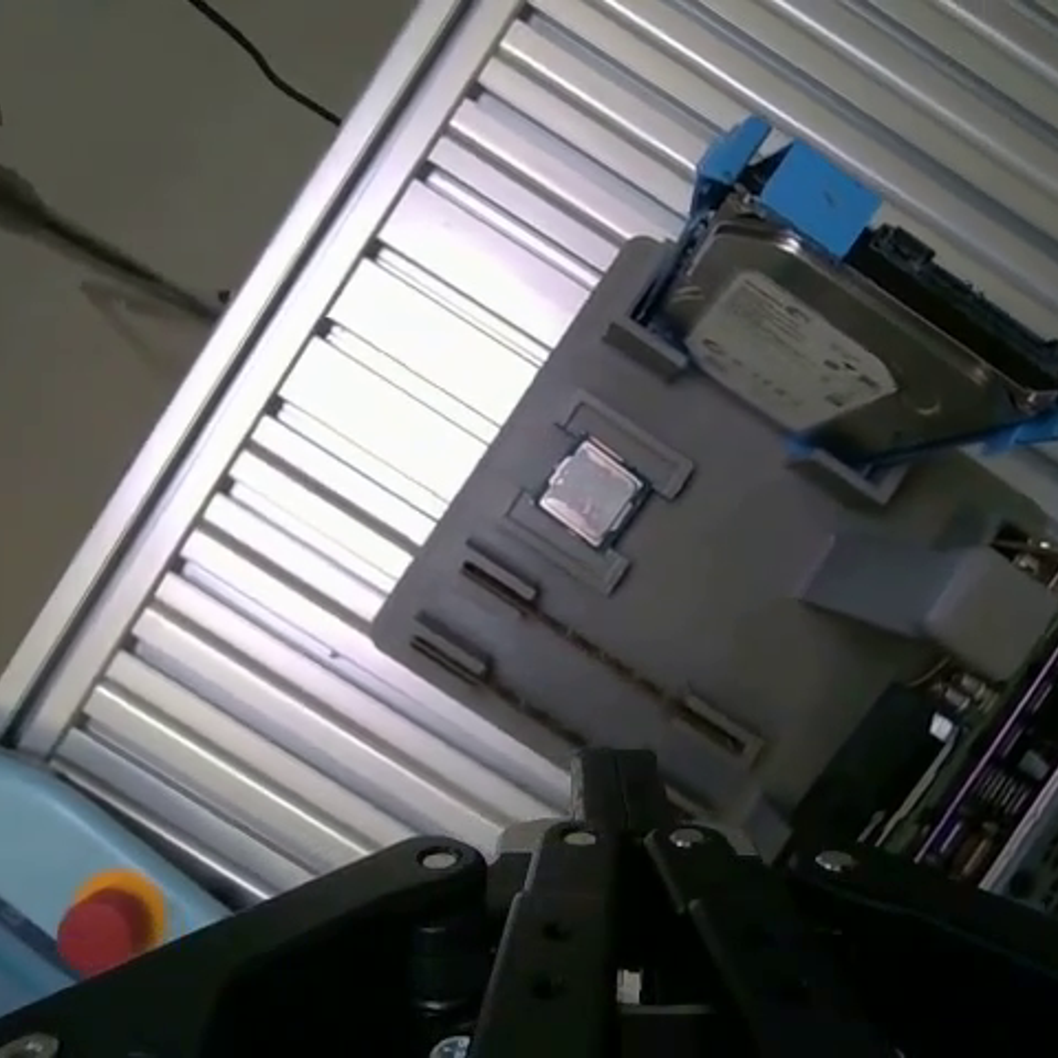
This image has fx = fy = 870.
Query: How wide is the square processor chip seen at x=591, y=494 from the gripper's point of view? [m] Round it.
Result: 0.03 m, roughly.
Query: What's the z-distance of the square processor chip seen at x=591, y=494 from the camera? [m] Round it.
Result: Looks like 0.35 m.
